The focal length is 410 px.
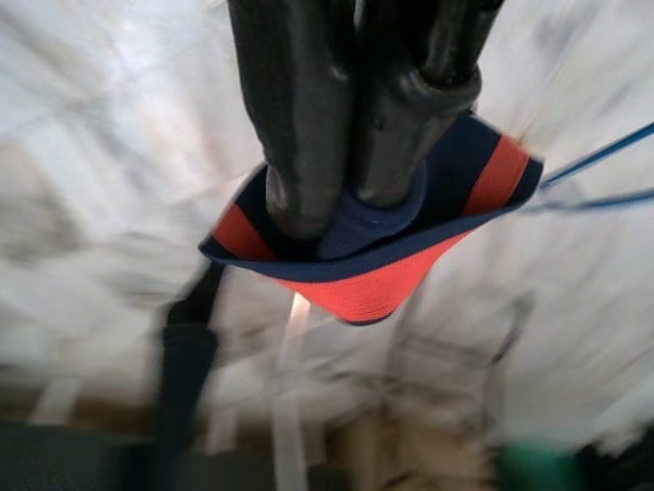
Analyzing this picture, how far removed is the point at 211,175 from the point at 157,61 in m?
0.256

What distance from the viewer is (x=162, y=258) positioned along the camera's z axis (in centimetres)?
110.1

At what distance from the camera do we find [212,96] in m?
0.829

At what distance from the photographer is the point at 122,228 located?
1024 mm

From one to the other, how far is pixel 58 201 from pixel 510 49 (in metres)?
1.054

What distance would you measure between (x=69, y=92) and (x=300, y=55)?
0.930 m

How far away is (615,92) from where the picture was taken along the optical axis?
0.877 metres

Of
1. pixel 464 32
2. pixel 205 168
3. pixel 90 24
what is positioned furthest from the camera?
pixel 205 168

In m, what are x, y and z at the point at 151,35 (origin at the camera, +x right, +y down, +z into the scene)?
(-0.326, -0.404, 0.751)

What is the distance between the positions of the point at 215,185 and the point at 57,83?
1.180ft

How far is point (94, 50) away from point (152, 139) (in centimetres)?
19.0

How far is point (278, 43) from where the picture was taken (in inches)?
3.12

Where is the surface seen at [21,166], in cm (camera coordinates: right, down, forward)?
(-68.0, -19.2, 89.8)

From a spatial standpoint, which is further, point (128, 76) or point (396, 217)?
point (128, 76)

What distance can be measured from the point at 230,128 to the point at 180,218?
28.0 centimetres

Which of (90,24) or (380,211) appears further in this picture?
(90,24)

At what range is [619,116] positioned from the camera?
0.909 m

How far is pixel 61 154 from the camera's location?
88.6 cm

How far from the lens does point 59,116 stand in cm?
83.4

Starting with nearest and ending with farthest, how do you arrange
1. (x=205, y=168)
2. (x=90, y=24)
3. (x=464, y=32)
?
1. (x=464, y=32)
2. (x=90, y=24)
3. (x=205, y=168)

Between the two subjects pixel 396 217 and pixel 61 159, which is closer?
pixel 396 217

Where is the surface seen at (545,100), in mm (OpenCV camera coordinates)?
(473, -329, 874)

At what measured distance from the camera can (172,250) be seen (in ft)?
3.552
